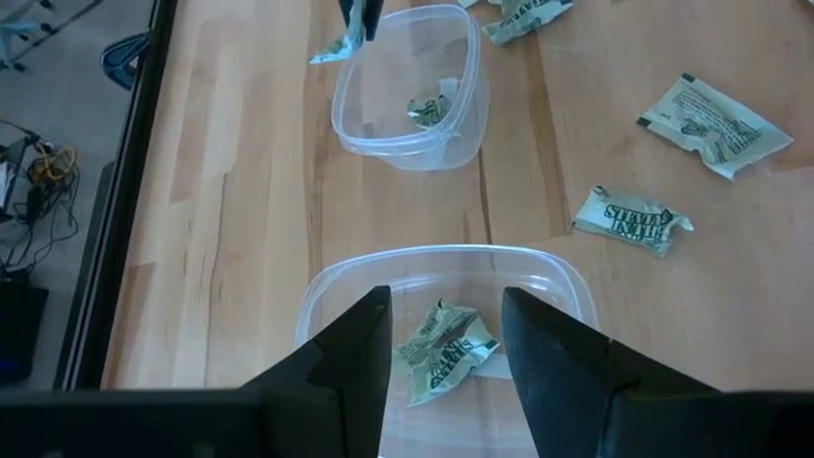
**Question:** gap between jaw tips and the flatter packet at [696, 116]? Roughly is fine.
**Answer:** 7 inches

**Question:** Along the approach direction, how far must the gripper still advance to reach the larger container at [467, 424]? Roughly is fine.
**Answer:** 3 inches

**Question:** State whether the larger container at [467, 424] appears left or right of the gripper.
**Answer:** Right

**Question:** Relative to the claw's center line in the wrist camera, how far up or down is the larger container at [467, 424]? Roughly is fine.
**Answer:** 4 inches down

